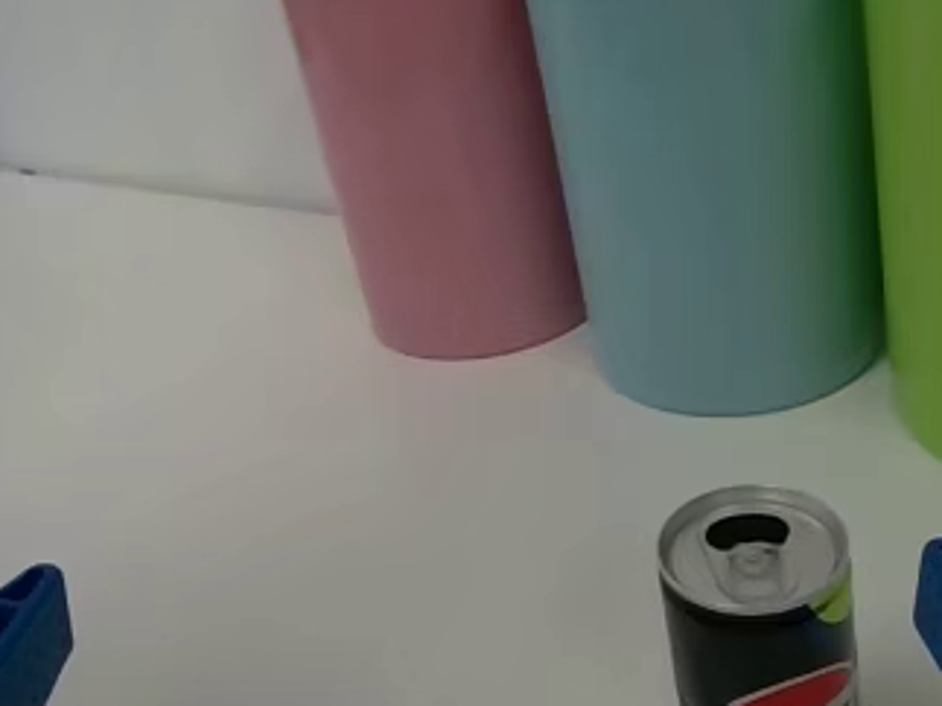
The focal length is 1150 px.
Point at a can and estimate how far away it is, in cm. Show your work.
Location: (765, 678)
Edges: (675, 686), (858, 672)
Span in the image = √((858 - 675)² + (686 - 672)²) = 184 px
Real span ≈ 5.0 cm
Distance = focal length · real span / span in the image = 1150 · 5.0 / 184 = 31.2 cm
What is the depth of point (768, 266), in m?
0.515
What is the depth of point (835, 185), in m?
0.509
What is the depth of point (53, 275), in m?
0.889
